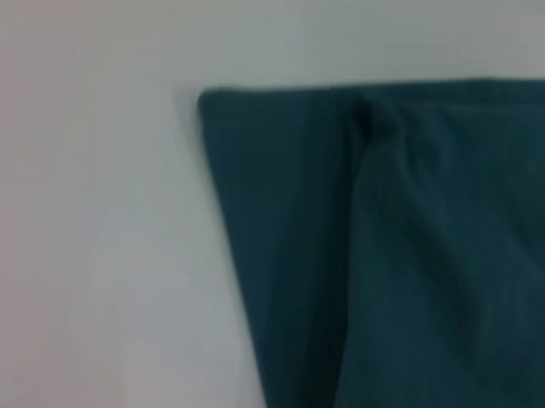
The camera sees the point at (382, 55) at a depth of 33.8 cm.
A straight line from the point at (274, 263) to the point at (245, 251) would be 1.4 cm long.
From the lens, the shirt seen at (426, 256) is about 28.7 cm away.
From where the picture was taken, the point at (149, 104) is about 27.8 cm away.
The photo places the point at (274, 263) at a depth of 26.6 cm.
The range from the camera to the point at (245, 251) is 26.4 cm.
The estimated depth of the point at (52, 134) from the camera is 25.7 cm.
